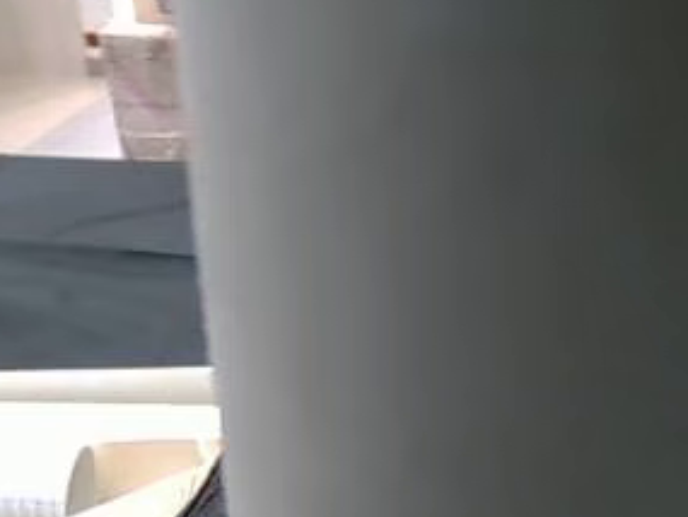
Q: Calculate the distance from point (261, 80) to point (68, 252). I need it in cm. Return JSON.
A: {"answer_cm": 64.1}
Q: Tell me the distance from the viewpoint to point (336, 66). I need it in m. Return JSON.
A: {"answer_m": 0.042}
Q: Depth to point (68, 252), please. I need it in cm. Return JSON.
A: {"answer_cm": 66.0}
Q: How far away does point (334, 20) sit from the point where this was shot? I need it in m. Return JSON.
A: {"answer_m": 0.041}
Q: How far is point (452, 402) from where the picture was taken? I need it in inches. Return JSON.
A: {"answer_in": 1.7}
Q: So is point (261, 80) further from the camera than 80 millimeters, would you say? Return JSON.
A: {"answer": false}
